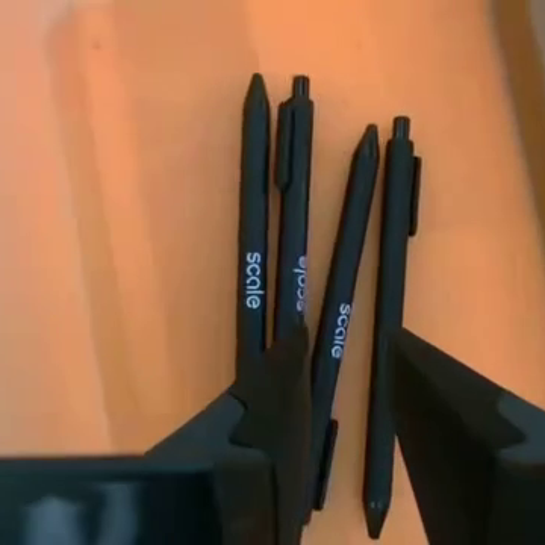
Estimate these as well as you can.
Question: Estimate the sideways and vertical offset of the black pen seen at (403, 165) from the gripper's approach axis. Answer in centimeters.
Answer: right 2.4cm and up 3.0cm

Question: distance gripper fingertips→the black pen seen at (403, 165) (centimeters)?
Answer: ~8.9cm

